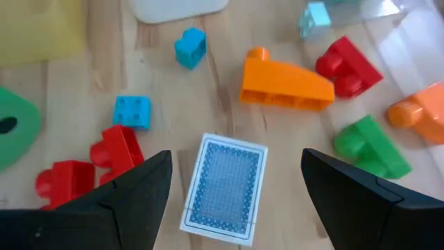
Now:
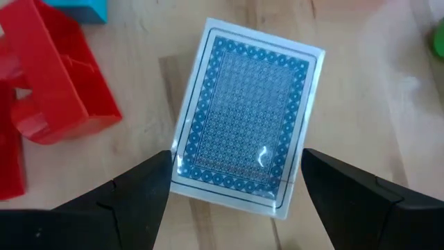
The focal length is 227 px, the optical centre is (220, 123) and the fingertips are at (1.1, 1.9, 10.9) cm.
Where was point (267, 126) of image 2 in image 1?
[238, 191]
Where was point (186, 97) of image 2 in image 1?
[193, 176]
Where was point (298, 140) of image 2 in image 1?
[256, 198]
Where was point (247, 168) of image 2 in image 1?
[228, 215]
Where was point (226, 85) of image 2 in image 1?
[215, 168]
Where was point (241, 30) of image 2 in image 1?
[222, 139]
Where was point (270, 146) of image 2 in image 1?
[240, 202]
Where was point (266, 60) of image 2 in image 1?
[236, 154]
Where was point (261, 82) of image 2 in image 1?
[234, 166]
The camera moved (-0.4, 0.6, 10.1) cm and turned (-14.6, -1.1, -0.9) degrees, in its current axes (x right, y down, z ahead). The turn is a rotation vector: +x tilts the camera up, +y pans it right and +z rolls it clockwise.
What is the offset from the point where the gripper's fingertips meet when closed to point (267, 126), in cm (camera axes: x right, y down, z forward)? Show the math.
In image 1: (238, 191)
Lens distortion: small
Without the rotation = (238, 191) rotated by (14.6, 1.1, 0.9) degrees = (241, 132)
Disparity in x = 241 - 267 = -26 px
Pixels from centre = 241 - 220 = 21 px
Depth = (focal length * move right - pixels from centre * move ahead) / disparity = (227 * (-0.4) - 21 * 10.1) / (-26) = (-90.8 - 212.1) / (-26) = -302.9 / (-26) = 11.6 cm
Right of the camera = (x - centre x) * depth / focal length = (267 - 220) * 11.6 / 227 = 2.4 cm
Down from the camera = (y - centre y) * depth / focal length = (126 - 123) * 11.6 / 227 = 0.2 cm
From the fingertips = (right, down, depth) - fingertips = (2.4, 0.2, 11.6) - (1.1, 1.9, 10.9) = (1.3, -1.7, 0.7) cm
Between the fingers? maybe
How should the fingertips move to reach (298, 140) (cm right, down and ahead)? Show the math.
In image 1: (256, 198)
Lens distortion: small
Without the rotation = (256, 198) rotated by (14.6, 1.1, 0.9) degrees = (258, 138)
Disparity in x = 258 - 298 = -40 px
Pixels from centre = 258 - 220 = 38 px
Depth = (focal length * move right - pixels from centre * move ahead) / disparity = (227 * (-0.4) - 38 * 10.1) / (-40) = (-90.8 - 383.8) / (-40) = -474.6 / (-40) = 11.9 cm
Right of the camera = (x - centre x) * depth / focal length = (298 - 220) * 11.9 / 227 = 4.1 cm
Down from the camera = (y - centre y) * depth / focal length = (140 - 123) * 11.9 / 227 = 0.9 cm
From the fingertips = (right, down, depth) - fingertips = (4.1, 0.9, 11.9) - (1.1, 1.9, 10.9) = (3.0, -1.0, 1.0) cm
Between the fingers? maybe
